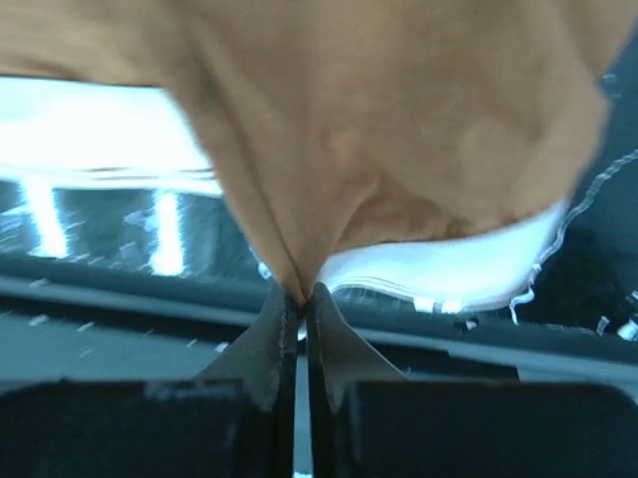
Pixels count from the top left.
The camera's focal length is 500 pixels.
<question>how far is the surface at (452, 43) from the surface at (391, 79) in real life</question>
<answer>Just about 1.8 cm.</answer>
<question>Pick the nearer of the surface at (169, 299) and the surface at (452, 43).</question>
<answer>The surface at (452, 43) is closer.</answer>
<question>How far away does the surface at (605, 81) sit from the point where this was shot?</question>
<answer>It's about 13.4 cm away.</answer>
